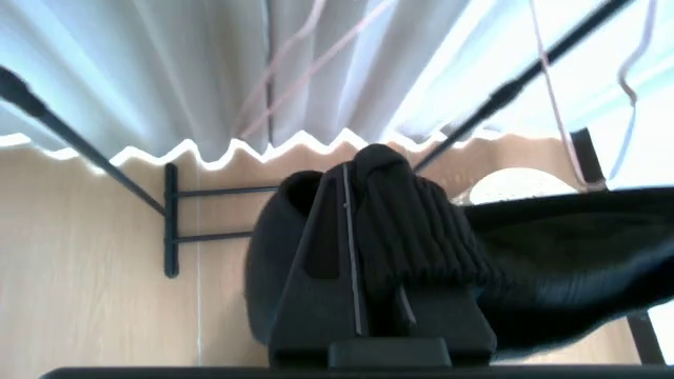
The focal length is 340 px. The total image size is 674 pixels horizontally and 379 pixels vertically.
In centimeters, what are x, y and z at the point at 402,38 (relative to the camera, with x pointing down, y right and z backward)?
(-37.4, 17.0, -85.2)

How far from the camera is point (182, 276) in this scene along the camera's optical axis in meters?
1.129

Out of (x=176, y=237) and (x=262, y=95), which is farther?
(x=176, y=237)

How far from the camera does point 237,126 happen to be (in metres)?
1.196

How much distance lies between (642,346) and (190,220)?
173.4 centimetres

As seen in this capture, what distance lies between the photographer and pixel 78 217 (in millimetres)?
1141

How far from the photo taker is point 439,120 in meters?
1.327

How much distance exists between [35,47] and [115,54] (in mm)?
149

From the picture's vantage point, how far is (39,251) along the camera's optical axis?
108.3cm

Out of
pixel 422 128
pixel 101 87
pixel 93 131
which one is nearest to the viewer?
pixel 101 87

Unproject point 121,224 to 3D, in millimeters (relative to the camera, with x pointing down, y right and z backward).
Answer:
(120, -715, -1156)

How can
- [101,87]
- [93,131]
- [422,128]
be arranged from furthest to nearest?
1. [422,128]
2. [93,131]
3. [101,87]

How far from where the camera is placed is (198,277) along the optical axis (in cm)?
113.7

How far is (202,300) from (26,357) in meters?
0.481

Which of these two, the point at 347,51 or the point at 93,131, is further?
the point at 93,131

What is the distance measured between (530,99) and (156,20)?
1.171 metres

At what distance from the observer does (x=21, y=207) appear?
1120 millimetres

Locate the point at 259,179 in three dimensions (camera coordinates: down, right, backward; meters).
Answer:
(-0.037, -0.278, -1.292)

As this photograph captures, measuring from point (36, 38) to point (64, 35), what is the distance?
0.063 m

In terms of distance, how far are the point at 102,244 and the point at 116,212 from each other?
0.376 ft

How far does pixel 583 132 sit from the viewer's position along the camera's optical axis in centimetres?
153.6

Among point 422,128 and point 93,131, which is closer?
point 93,131

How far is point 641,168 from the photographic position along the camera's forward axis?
1.309 metres
